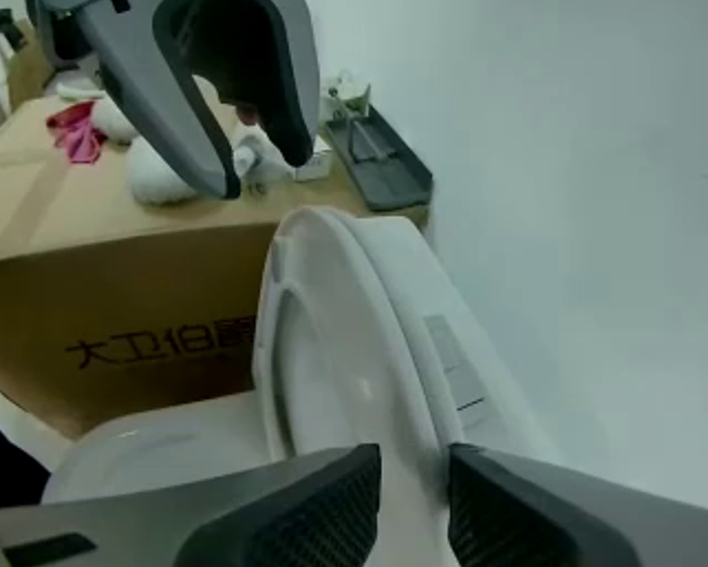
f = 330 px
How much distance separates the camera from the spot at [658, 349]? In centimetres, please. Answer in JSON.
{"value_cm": 19.4}
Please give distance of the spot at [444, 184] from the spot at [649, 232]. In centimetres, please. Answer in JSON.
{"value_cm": 30.1}
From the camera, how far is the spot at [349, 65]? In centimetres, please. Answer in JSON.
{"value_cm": 75.6}
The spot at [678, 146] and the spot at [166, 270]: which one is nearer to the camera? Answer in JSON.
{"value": "spot at [678, 146]"}
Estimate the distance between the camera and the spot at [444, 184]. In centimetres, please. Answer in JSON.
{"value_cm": 45.7}
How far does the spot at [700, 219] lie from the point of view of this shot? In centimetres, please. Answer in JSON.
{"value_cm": 15.2}
